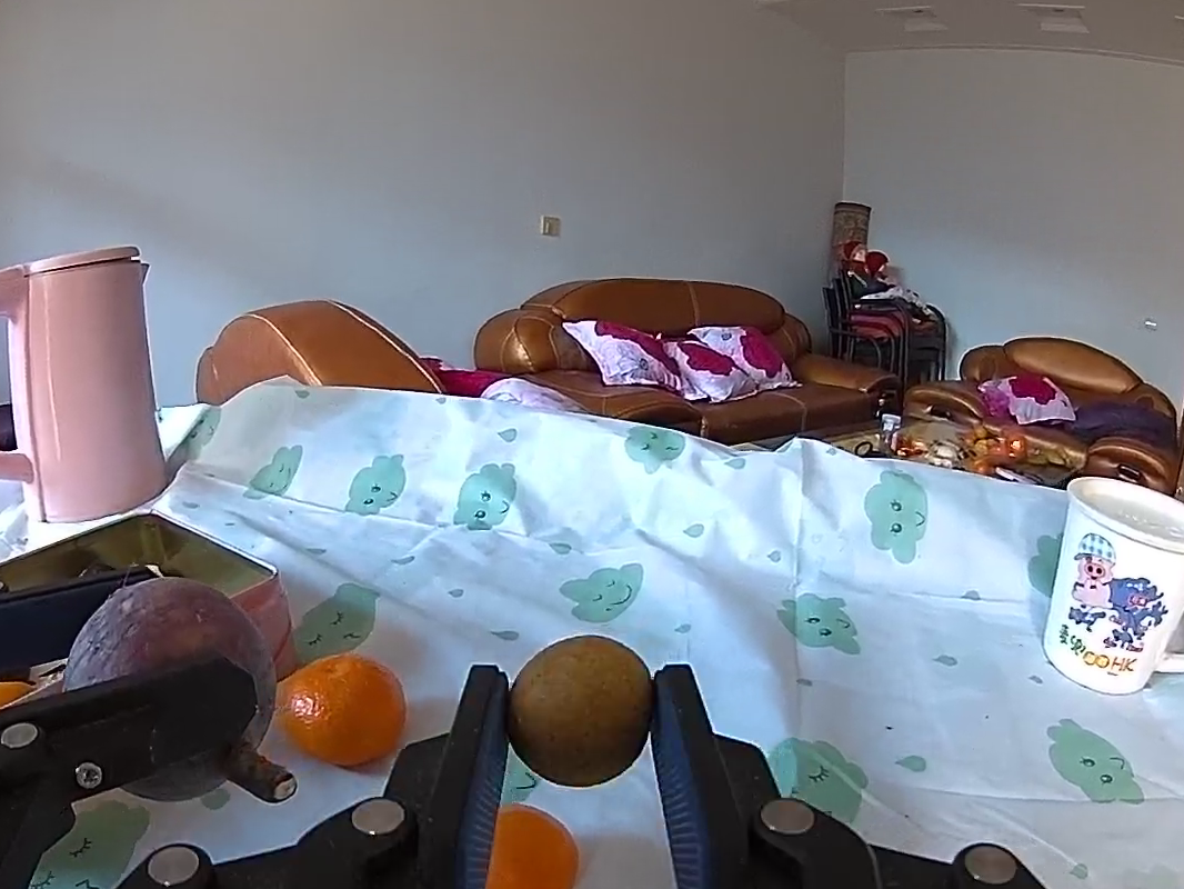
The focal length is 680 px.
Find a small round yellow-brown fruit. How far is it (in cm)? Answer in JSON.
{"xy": [580, 699], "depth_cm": 11.1}
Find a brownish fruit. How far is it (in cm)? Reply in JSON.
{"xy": [154, 625], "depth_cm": 11.5}
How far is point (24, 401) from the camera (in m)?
0.407
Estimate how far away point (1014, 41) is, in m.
2.832
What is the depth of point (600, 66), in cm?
283.4
